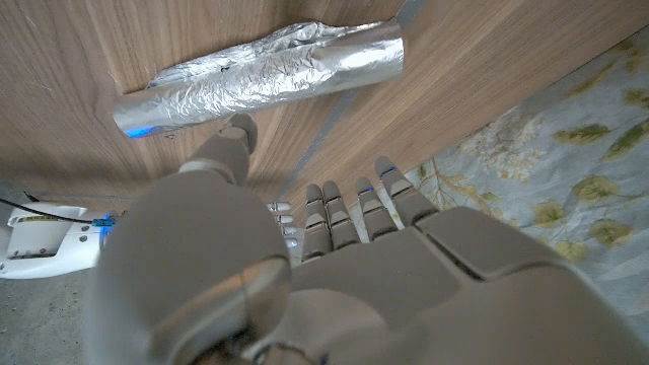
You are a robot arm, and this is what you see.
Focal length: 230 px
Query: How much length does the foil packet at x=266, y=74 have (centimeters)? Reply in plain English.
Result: The true length of the foil packet at x=266, y=74, not its pixel size, is 29.2 cm.
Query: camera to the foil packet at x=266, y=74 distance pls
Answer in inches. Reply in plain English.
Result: Relative to the camera, the foil packet at x=266, y=74 sits at a depth of 8.5 in.
